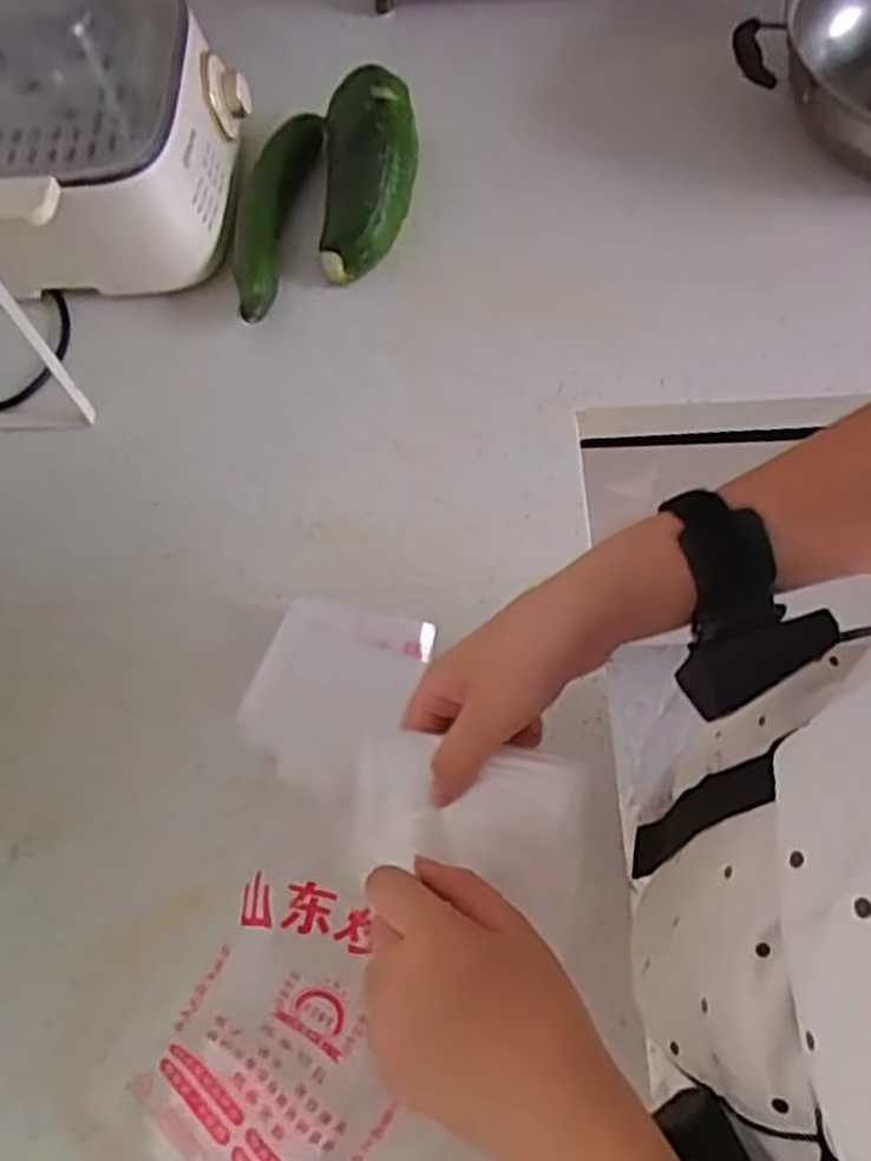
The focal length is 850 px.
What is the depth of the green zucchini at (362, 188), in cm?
68.1
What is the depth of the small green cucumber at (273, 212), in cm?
68.7
